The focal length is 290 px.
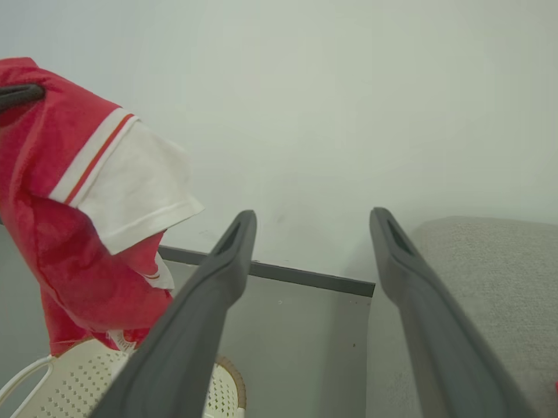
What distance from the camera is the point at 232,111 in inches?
18.79

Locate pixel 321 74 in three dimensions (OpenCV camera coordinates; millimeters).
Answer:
(61, -191, 406)

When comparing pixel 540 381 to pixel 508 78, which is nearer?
pixel 540 381

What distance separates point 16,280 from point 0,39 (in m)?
0.531

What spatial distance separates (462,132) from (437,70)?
0.097 metres

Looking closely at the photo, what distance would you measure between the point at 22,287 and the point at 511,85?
40.34 inches

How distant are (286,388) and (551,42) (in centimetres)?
63.2

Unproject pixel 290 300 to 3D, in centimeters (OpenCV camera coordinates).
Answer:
(2.9, 20.8, 65.8)

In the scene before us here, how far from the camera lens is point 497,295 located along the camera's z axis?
0.799ft

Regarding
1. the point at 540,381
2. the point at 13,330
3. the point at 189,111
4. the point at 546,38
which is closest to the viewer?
the point at 540,381

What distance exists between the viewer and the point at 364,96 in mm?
406

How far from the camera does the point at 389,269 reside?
0.081 meters

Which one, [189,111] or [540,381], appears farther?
[189,111]

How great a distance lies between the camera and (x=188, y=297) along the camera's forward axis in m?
0.072

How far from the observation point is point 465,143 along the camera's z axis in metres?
0.401

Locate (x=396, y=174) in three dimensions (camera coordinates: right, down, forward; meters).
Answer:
(0.192, -0.056, 0.460)

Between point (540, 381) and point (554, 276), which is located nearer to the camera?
point (540, 381)

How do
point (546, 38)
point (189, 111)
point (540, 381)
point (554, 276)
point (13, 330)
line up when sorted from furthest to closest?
point (13, 330) → point (189, 111) → point (546, 38) → point (554, 276) → point (540, 381)

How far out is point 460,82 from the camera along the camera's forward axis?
14.21 inches

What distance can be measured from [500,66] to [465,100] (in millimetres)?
53

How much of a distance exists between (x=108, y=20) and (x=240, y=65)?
0.219 metres

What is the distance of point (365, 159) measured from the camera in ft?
1.508

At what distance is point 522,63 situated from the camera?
12.91 inches
